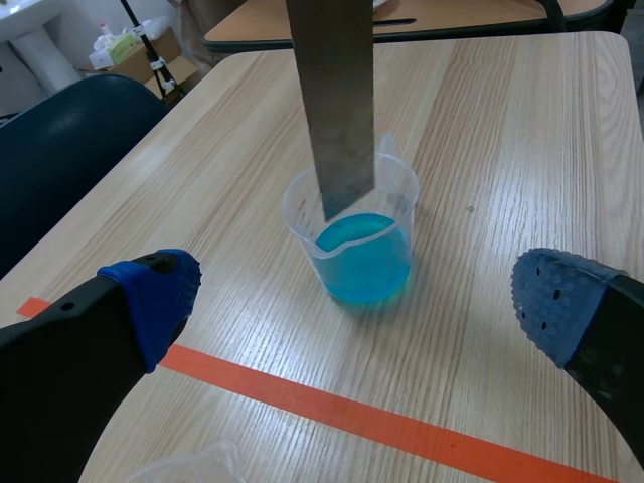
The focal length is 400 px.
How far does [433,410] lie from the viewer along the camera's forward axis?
24.8 cm

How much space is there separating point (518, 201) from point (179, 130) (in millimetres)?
458

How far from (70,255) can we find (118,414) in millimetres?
223

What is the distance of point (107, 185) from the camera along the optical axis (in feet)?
1.69

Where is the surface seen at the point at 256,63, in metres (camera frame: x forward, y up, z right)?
(0.651, 0.307, -0.113)

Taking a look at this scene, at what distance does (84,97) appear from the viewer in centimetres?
57.3

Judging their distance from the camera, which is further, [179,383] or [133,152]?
[133,152]

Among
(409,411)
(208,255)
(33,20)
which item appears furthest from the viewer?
(33,20)

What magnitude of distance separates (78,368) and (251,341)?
24.4cm

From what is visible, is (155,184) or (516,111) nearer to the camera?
(516,111)

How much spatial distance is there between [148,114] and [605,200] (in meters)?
0.60

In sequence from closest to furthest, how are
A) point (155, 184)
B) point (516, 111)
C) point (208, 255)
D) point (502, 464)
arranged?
1. point (502, 464)
2. point (208, 255)
3. point (516, 111)
4. point (155, 184)

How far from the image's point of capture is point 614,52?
0.45 metres

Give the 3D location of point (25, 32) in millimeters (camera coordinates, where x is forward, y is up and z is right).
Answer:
(1769, 979, -1349)

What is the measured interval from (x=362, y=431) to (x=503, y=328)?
11.8 centimetres

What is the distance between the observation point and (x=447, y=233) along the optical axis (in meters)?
0.34

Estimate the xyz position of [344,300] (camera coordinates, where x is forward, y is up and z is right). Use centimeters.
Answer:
(30.9, -4.0, 1.6)

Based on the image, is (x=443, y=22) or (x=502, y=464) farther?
(x=443, y=22)

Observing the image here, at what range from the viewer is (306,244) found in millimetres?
255

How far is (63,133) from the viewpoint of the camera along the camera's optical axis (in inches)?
21.93

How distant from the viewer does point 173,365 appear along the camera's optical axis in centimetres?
31.3

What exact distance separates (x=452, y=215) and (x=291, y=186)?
150 millimetres

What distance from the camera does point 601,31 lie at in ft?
1.59
